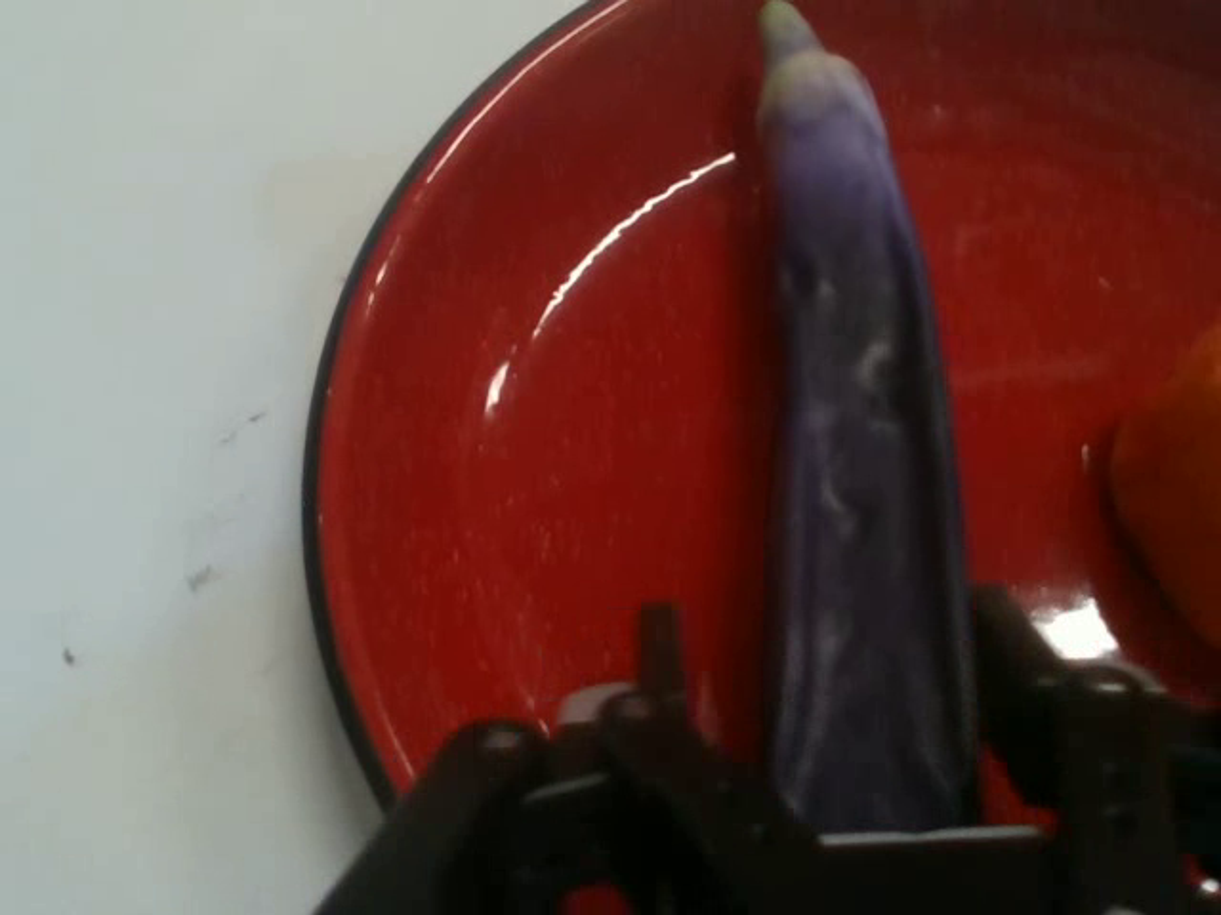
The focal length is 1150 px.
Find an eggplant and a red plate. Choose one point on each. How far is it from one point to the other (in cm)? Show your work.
Eggplant: at (874, 681), depth: about 19.2 cm
Red plate: at (540, 458), depth: about 24.1 cm
Offset in the image plane: about 6.9 cm
Depth offset = 24.1 - 19.2 = 4.9 cm
Distance = sqrt(offset in the image plane^2 + depth offset^2) = sqrt(6.9^2 + 4.9^2) = 8.5 cm
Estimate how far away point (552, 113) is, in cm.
25.0
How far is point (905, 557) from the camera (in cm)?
20.0
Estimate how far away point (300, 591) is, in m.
0.238
